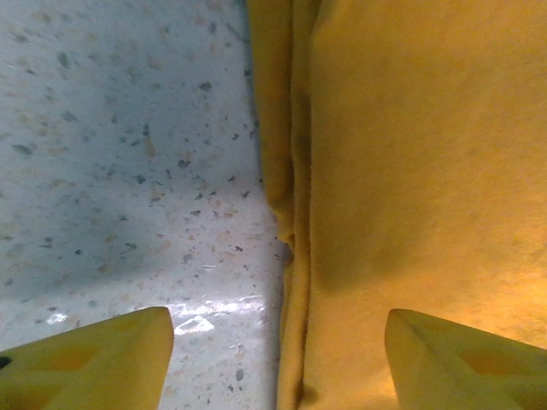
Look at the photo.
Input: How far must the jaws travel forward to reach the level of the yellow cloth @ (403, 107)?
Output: 0.031 m
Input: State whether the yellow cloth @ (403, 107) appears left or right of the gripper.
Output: right
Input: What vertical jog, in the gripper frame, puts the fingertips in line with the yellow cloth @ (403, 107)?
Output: 0.054 m up
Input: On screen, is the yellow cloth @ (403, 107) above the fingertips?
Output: yes
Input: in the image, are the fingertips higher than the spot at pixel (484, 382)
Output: yes
